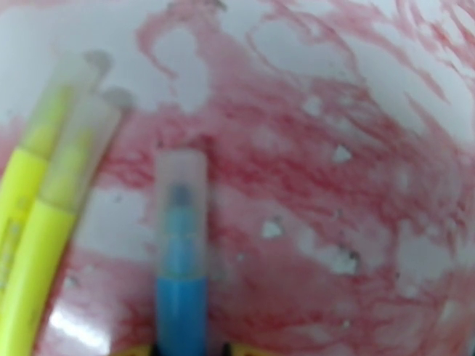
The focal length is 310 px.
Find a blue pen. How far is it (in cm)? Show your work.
Location: (181, 169)
Endpoints: (156, 295), (205, 295)
Span in pixels = 205 - 156 = 49 px
Physical span ~ 1.4 cm
Depth = focal length * physical span / span in pixels = 310 * 1.4 / 49 = 8.9 cm
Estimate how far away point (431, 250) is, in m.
0.092
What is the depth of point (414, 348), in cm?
9.1
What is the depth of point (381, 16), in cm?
9.6
